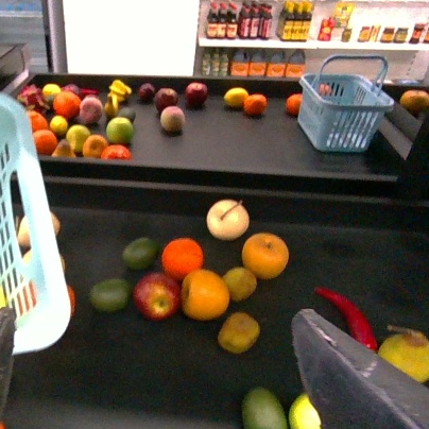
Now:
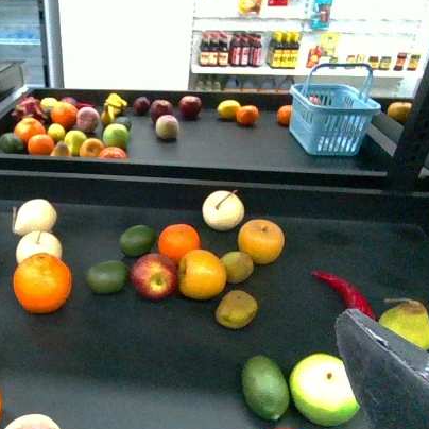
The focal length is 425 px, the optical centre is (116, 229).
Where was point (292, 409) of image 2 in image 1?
out of view
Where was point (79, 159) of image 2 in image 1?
[81, 160]
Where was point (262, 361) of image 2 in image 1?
[263, 395]
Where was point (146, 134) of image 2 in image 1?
[150, 125]
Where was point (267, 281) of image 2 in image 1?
[270, 299]
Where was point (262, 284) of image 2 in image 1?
[265, 301]
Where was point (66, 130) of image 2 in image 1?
[69, 122]
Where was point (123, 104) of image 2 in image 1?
[127, 92]
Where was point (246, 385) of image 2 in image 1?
[247, 420]
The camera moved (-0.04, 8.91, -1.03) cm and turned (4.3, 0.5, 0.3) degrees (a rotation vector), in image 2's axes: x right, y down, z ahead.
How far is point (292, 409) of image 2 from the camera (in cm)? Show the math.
Same point in image 1: out of view, so can't triangulate
Depth ~ 55.3 cm
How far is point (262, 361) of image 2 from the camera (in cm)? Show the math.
Same point in image 1: (263, 395)
Lens distortion: small
Without the rotation = (263, 395) rotated by (-4.3, -0.5, -0.3) degrees = (265, 432)
Parallax in y = 432 - 361 = 71 px
Pixels from centre = 432 - 229 = 203 px
Depth = (focal length * move down - pixels from centre * move ahead) / parallax = (425 * 8.91 - 203 * (-1.03)) / 71 = (3786.75 - (-209.09)) / 71 = 3995.84 / 71 = 56.3 cm
